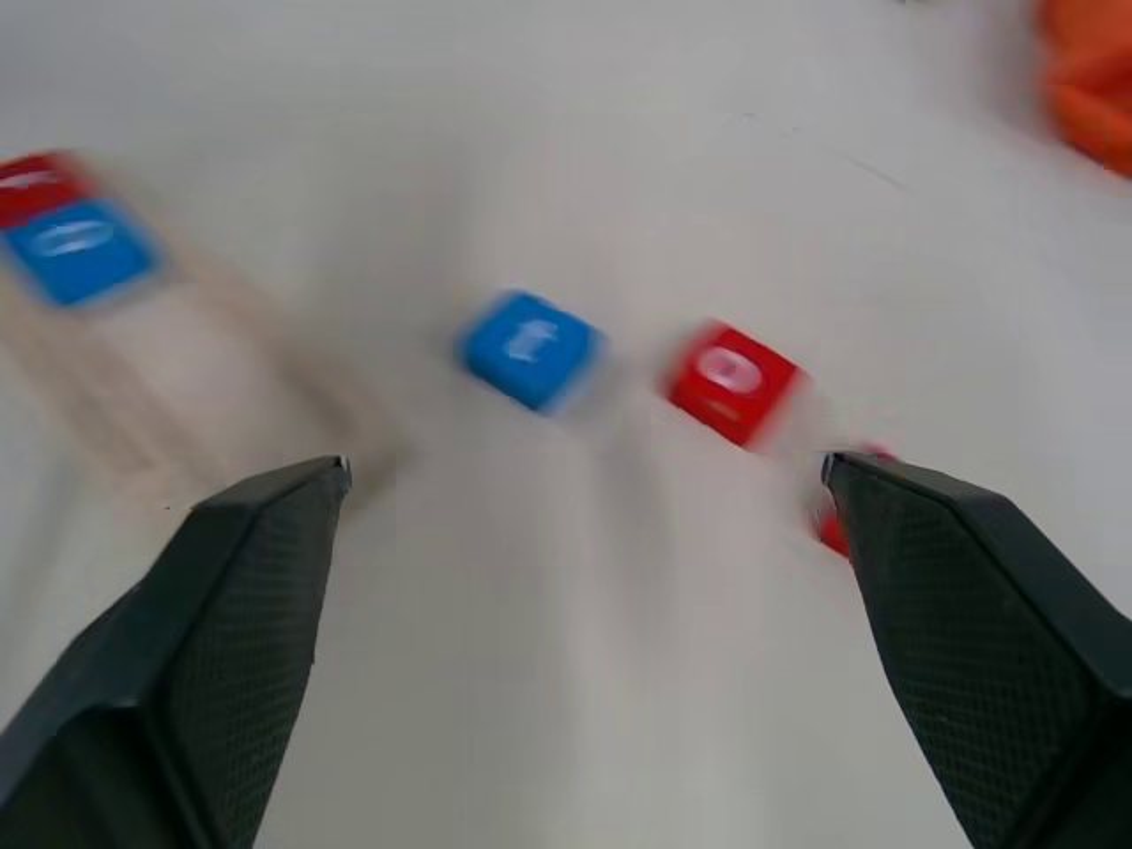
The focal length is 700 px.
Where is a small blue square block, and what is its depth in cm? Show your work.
Location: (527, 345)
Opposite edges: (481, 318), (576, 377)
Apparent span = √((576 - 481)² + (377 - 318)²) = 112 px
Real span ≈ 3.3 cm
Distance from the camera = focal length × real span / apparent span = 700 × 3.3 / 112 = 20.6 cm
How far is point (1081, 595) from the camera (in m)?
0.063
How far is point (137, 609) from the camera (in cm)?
6.1
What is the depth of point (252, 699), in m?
0.071
